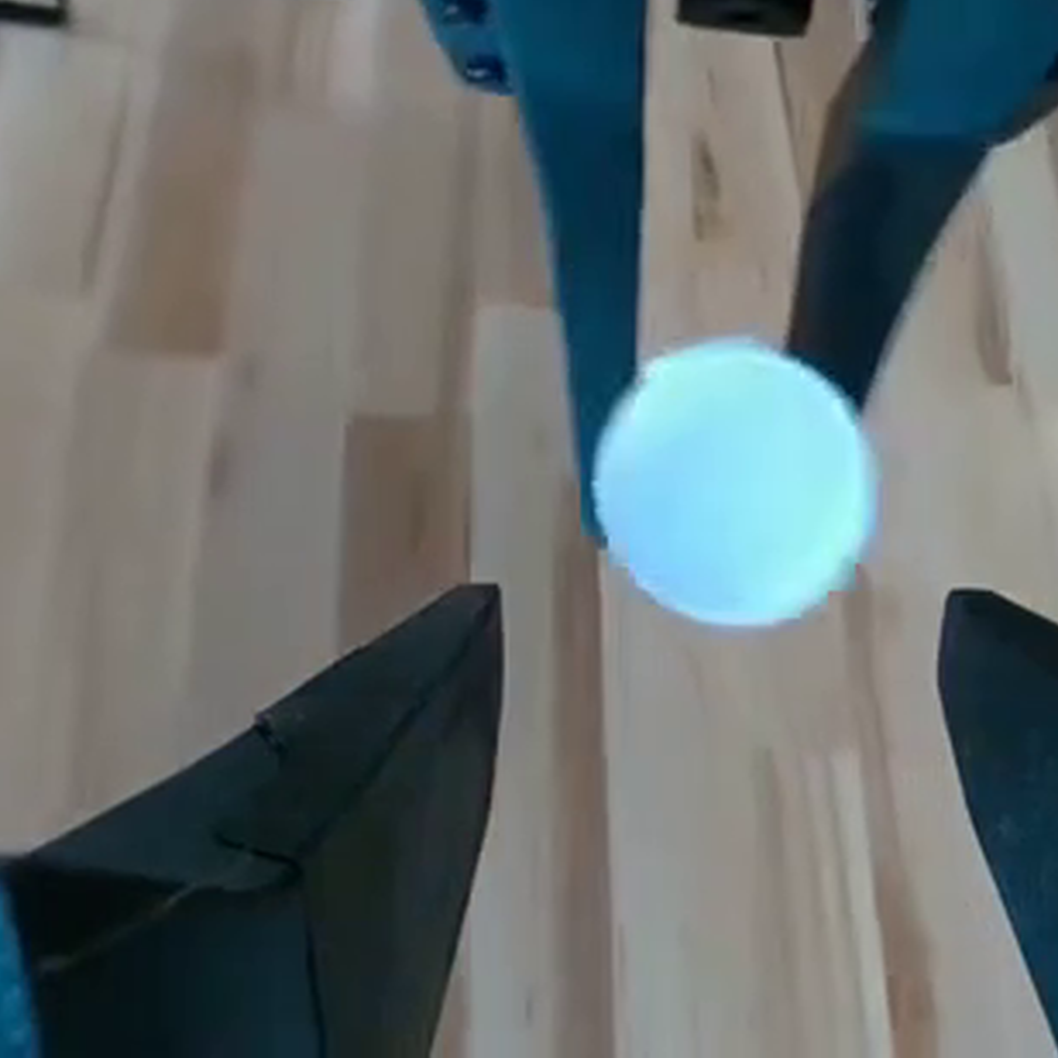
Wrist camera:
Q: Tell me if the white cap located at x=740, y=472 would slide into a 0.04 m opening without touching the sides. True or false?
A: True
